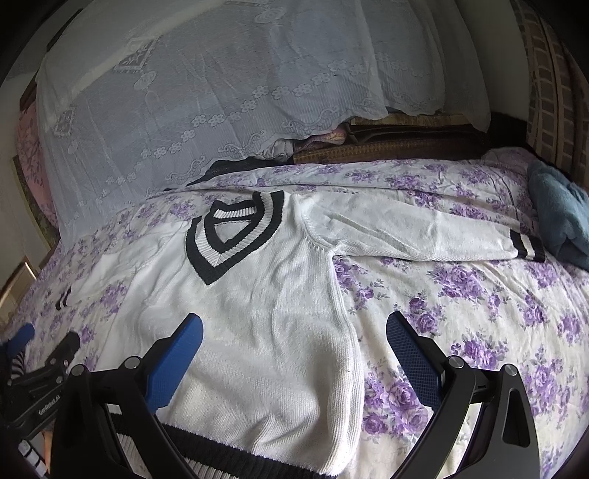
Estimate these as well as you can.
(1) Find the distance between the flowery bed seen at (x=478, y=313) and the surface at (x=225, y=132). Answer in centimetres. Just the number.
Solution: 74.5
(2) Looking at this photo, would you say the surface at (x=380, y=99) is nearer to the camera than the white sweater seen at (x=257, y=313)?
Solution: No
(3) Which of the surface at (x=290, y=72) and the flowery bed seen at (x=478, y=313) is at the greater distance from the camera?
Solution: surface at (x=290, y=72)
(4) Please estimate how far the surface at (x=290, y=72) lies from the white sweater seen at (x=257, y=313). Answer in centimetres. Just the number.
Solution: 60.9
